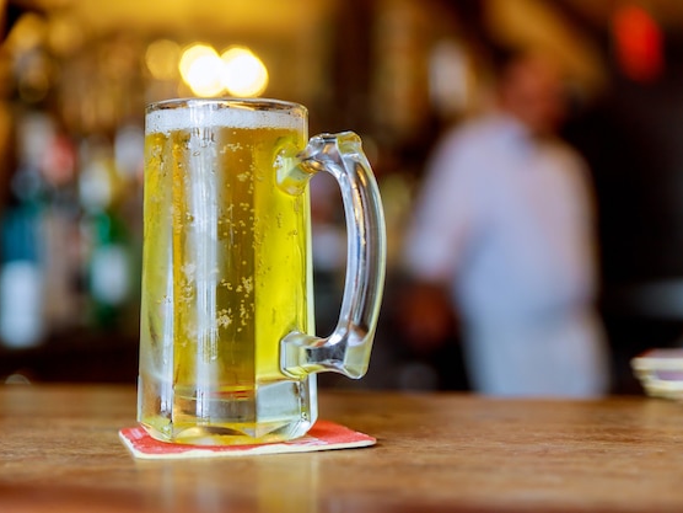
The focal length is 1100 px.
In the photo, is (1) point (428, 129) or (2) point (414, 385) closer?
(2) point (414, 385)

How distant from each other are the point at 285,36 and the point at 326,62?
23 centimetres

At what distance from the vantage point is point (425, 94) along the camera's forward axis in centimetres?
572

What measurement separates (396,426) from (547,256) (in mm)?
2817

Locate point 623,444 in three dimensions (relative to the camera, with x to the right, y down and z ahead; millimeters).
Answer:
(180, 120, 703)

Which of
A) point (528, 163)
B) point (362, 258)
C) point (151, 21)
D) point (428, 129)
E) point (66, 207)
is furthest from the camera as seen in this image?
point (428, 129)

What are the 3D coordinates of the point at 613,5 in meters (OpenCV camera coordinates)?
(1.60, -1.47, 6.44)

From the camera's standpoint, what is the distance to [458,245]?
142 inches

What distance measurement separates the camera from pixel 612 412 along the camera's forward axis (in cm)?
91

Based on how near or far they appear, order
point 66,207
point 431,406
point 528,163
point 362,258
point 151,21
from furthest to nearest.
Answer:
point 151,21 > point 528,163 > point 66,207 > point 431,406 > point 362,258

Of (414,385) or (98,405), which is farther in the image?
(414,385)

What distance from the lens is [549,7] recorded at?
20.4 ft

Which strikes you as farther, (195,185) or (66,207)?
(66,207)

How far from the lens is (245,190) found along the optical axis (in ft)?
2.31

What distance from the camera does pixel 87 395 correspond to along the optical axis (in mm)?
1095

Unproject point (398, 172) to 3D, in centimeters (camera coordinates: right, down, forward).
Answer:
(27, -40, 525)

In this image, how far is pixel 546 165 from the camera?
366 centimetres

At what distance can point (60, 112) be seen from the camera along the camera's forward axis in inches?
119

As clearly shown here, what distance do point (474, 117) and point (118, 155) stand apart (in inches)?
113

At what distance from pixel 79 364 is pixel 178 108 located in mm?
1971

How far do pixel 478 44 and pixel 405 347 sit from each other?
236 centimetres

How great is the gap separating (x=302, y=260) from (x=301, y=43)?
463cm

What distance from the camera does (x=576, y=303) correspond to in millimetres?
3611
